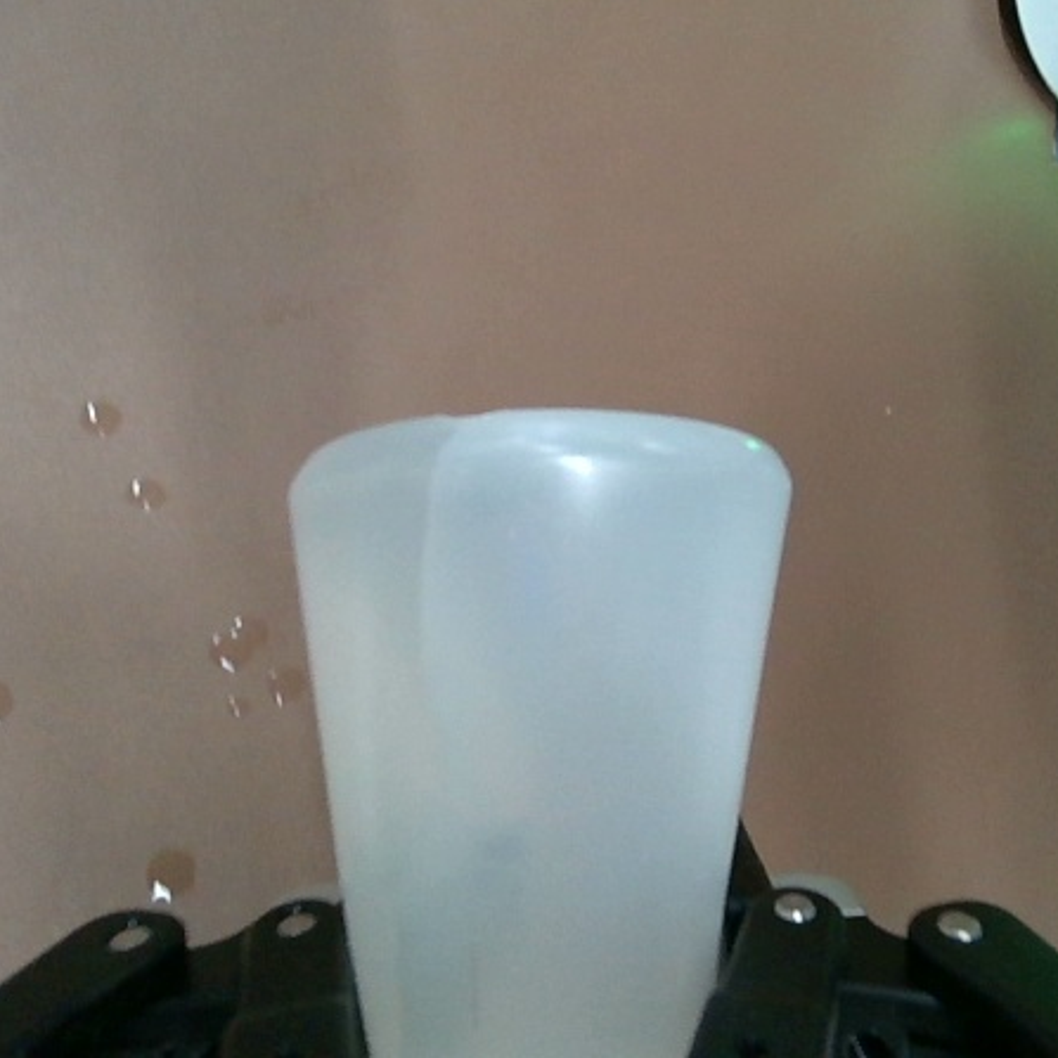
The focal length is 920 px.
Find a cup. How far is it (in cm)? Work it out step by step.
Location: (540, 585)
Edges: (320, 733), (749, 733)
Size in pixels = 749 − 320 = 429 px
Real size ≈ 5.5 cm
Distance from the camera = focal length × real size / size in pixels = 920 × 5.5 / 429 = 11.8 cm
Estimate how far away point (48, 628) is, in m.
0.273
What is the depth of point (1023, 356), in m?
0.536
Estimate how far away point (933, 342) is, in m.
0.492
